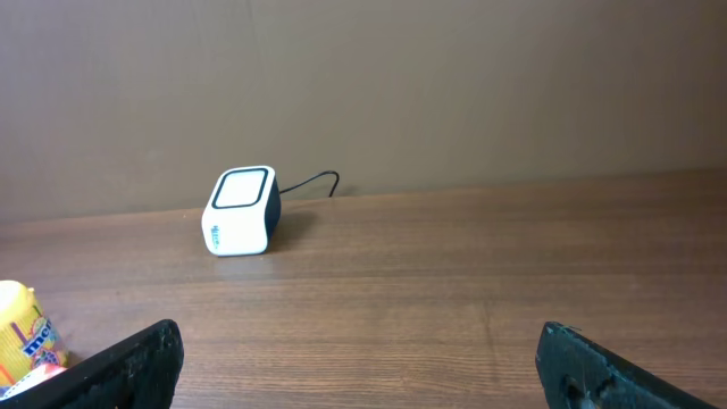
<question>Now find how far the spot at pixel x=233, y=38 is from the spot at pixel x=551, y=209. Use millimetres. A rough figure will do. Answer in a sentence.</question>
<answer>The direct distance between the spot at pixel x=551, y=209 and the spot at pixel x=233, y=38 works out to 539 millimetres.</answer>
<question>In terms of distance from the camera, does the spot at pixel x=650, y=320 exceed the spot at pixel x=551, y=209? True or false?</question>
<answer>false</answer>
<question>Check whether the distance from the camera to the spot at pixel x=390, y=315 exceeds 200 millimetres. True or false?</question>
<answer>true</answer>
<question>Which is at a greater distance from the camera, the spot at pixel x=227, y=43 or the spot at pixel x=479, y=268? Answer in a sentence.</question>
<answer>Comparing the spot at pixel x=479, y=268 and the spot at pixel x=227, y=43, the more distant object is the spot at pixel x=227, y=43.</answer>
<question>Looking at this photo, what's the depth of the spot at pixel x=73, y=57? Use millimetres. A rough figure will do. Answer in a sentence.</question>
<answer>The distance between the camera and the spot at pixel x=73, y=57 comes out to 603 millimetres.</answer>
